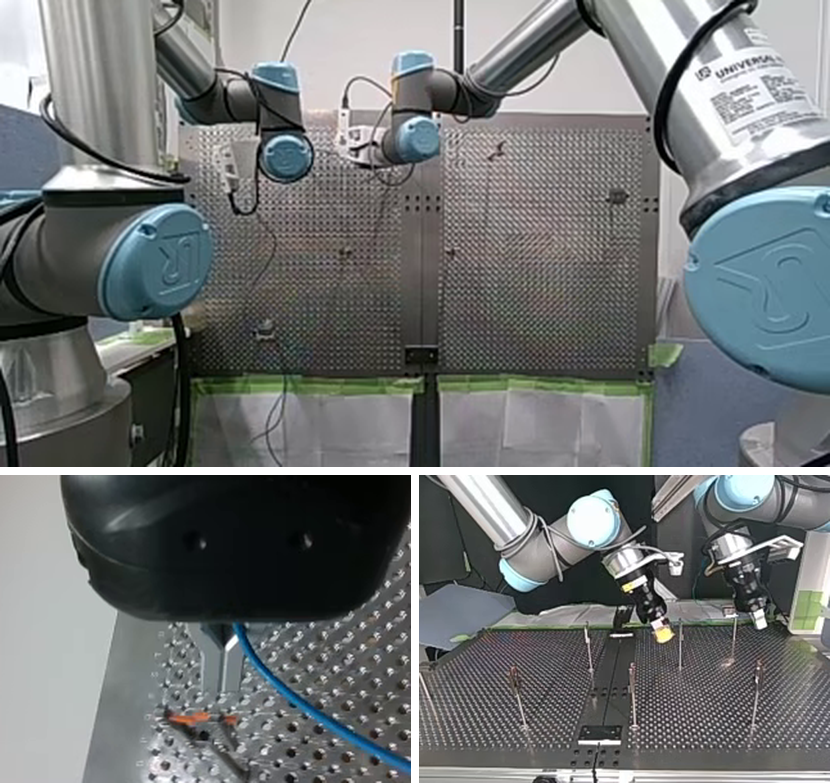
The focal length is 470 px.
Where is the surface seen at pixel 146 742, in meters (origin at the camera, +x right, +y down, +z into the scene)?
(-0.050, 0.096, 0.396)

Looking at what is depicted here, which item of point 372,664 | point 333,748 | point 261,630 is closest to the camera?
point 333,748

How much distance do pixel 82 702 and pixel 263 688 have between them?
182 millimetres

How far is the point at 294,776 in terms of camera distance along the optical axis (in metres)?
0.360

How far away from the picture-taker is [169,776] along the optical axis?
0.379 meters

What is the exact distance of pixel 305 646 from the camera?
40.5 cm

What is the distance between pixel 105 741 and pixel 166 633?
0.366 feet

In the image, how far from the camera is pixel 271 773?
1.191 feet

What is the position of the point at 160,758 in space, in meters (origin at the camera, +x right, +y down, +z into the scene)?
(-0.037, 0.107, 0.387)

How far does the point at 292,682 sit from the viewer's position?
1.301 feet

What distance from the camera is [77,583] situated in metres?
0.517

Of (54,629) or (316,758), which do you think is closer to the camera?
(316,758)

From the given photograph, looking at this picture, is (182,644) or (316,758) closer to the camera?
(316,758)

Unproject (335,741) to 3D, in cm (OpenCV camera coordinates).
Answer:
(9.9, 8.6, 36.5)

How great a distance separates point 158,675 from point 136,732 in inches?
2.10

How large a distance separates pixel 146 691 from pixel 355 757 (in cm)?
18.0

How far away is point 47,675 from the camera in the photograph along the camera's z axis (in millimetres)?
483

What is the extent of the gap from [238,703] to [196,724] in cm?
3.9

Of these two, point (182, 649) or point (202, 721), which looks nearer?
point (202, 721)

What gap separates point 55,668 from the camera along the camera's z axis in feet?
1.573

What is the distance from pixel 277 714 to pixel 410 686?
0.336ft

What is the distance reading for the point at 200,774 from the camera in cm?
37.5

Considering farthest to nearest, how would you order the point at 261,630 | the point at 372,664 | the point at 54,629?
the point at 54,629
the point at 261,630
the point at 372,664
